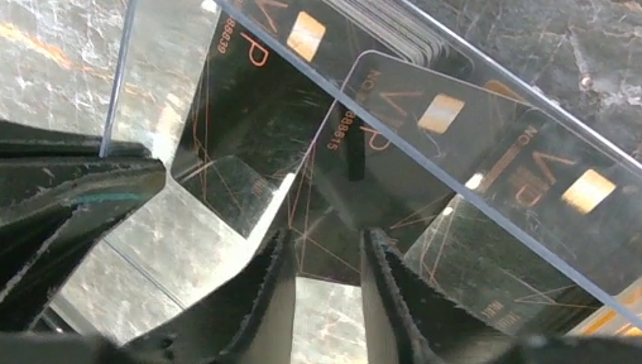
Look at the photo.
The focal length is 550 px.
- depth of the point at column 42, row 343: 0.03m
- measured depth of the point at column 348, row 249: 0.16m
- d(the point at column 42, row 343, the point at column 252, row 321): 0.05m
